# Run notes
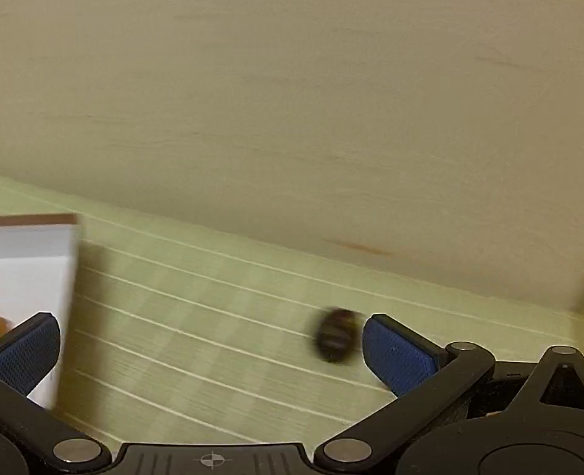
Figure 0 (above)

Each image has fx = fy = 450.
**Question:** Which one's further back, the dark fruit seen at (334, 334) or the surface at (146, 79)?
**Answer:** surface at (146, 79)

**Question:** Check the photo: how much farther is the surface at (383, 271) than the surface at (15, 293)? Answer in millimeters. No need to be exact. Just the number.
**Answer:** 95

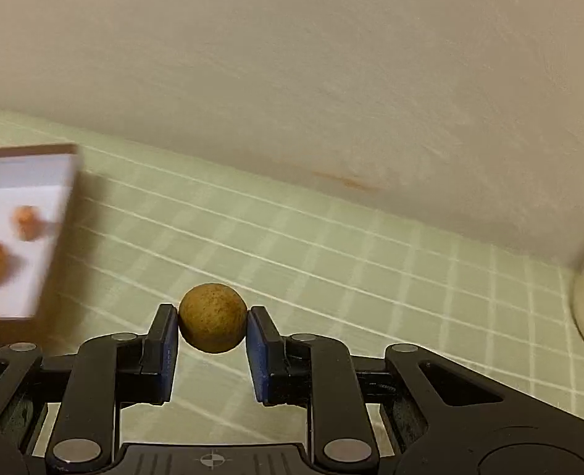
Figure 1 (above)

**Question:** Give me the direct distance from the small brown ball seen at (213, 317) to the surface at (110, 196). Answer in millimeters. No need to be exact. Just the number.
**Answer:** 305

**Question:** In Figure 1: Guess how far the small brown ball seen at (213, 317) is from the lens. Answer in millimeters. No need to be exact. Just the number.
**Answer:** 132

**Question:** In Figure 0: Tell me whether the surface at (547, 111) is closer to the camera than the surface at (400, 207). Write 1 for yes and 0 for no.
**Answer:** 1

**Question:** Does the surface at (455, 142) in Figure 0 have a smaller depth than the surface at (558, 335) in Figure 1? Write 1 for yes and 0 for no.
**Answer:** 0

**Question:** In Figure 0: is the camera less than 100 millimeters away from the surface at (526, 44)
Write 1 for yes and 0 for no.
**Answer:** 0

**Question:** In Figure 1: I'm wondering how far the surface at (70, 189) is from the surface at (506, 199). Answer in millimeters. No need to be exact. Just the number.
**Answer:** 382

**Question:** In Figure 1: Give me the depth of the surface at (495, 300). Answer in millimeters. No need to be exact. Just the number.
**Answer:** 348

